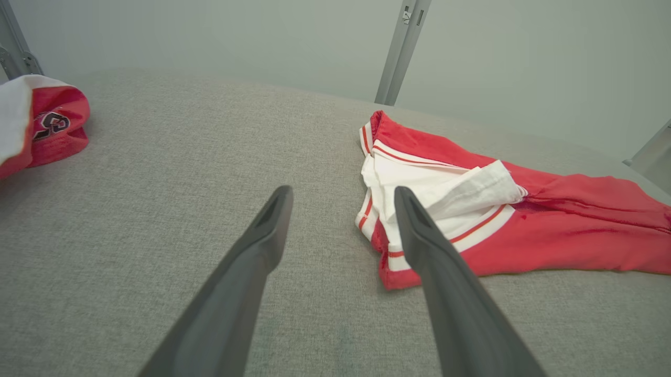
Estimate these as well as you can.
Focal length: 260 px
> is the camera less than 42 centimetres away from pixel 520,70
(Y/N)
N
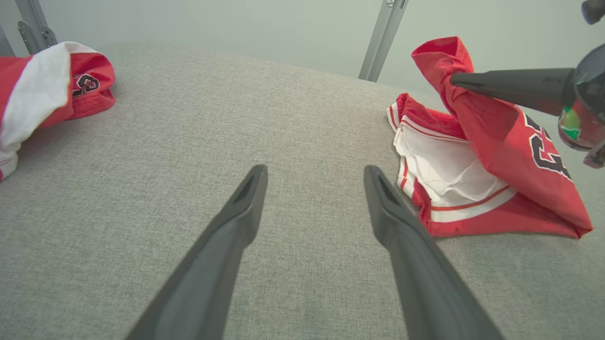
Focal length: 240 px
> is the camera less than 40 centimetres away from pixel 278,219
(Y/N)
Y
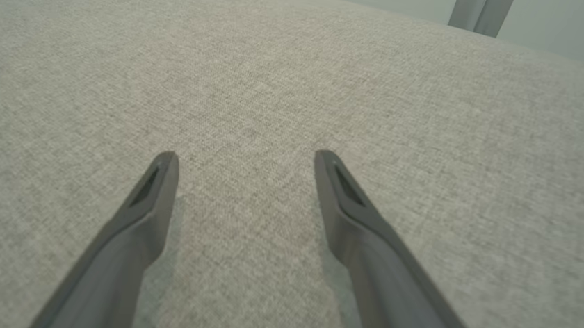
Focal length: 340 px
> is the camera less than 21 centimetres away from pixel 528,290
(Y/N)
Y
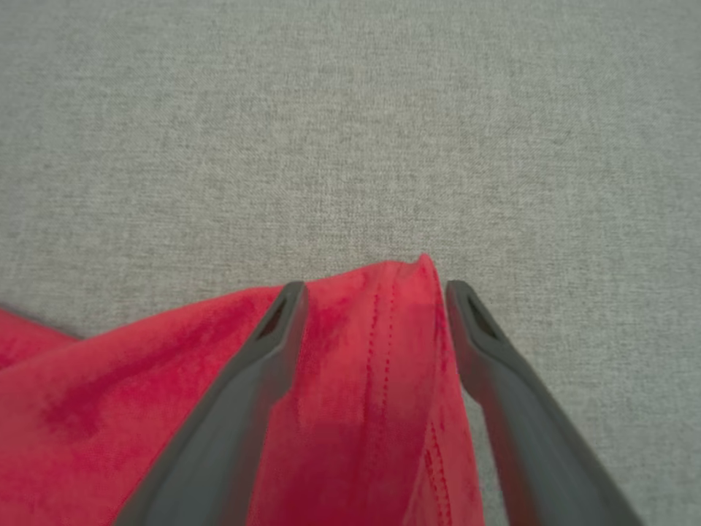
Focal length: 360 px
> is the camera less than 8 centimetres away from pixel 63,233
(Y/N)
N
